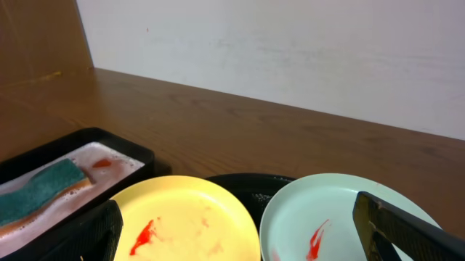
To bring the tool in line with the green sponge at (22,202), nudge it left.
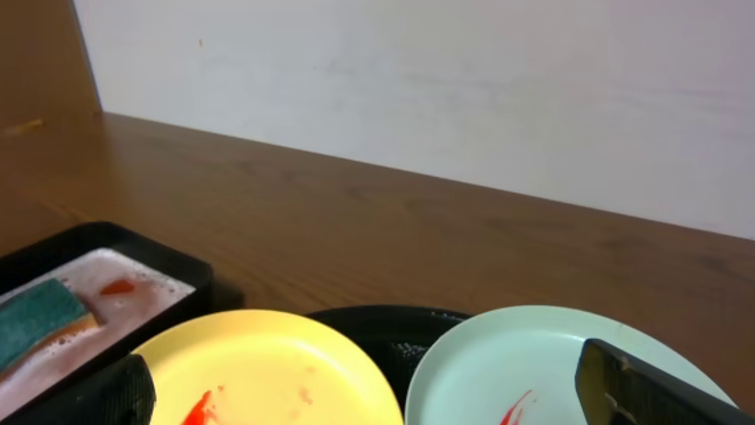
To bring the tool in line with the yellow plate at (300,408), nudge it left.
